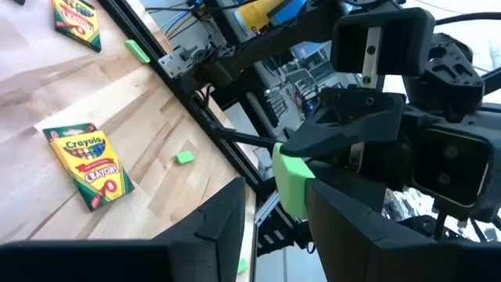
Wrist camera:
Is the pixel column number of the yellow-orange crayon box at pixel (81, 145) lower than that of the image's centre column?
Yes.
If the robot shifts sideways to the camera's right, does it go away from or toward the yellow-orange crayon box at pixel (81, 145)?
Away from.
